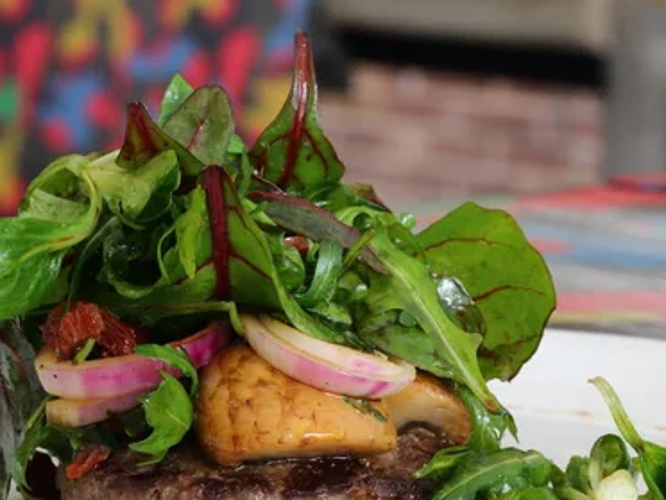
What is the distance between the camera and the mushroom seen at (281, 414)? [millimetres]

Roughly 653 mm.

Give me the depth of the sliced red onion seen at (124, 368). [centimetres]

About 66.8 cm.

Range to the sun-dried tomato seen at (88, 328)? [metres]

0.668 m from the camera.

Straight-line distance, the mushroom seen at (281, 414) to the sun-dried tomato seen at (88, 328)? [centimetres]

Close to 5.6 cm.

